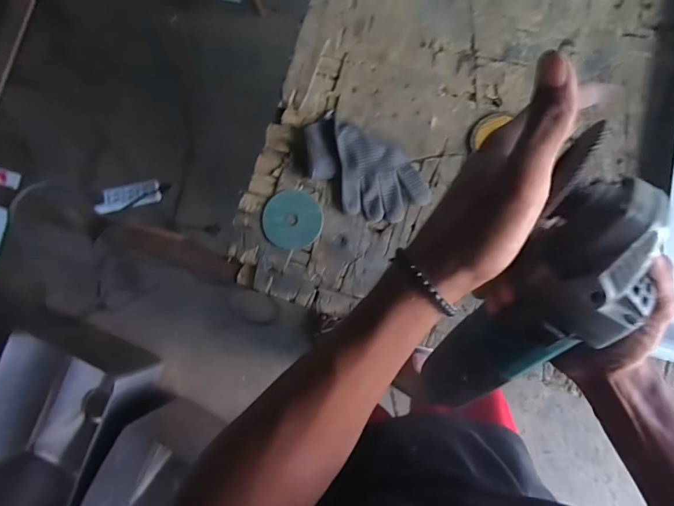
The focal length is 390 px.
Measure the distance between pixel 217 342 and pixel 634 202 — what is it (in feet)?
4.927

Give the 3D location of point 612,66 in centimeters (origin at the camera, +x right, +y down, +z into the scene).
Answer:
(39.6, -26.7, 55.8)

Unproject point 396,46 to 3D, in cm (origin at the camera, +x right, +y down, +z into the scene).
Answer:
(9.1, -31.5, 59.6)

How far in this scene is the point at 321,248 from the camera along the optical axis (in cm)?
58.1

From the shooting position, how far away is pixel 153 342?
55.02 inches

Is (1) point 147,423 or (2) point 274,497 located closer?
(2) point 274,497

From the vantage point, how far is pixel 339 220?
584 millimetres

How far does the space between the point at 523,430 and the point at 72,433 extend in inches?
66.71

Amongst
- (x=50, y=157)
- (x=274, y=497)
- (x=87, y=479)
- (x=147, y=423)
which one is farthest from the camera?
(x=50, y=157)

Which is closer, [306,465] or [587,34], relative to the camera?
[306,465]

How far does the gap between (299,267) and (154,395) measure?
1.018 m

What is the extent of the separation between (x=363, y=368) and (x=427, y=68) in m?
0.513

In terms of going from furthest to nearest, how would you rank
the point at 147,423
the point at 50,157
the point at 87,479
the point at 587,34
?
the point at 50,157
the point at 147,423
the point at 87,479
the point at 587,34

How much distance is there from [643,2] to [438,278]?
0.633m

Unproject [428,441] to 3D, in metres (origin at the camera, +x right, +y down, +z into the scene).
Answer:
(0.111, 0.228, 0.474)

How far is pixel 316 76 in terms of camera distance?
604 millimetres

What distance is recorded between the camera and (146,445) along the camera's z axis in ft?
4.270

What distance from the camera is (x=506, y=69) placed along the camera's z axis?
1.880 ft

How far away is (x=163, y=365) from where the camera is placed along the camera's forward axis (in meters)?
1.417

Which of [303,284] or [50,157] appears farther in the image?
[50,157]

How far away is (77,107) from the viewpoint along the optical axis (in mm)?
1513

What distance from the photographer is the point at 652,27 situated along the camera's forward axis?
21.58 inches

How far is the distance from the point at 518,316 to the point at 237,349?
143.3 cm
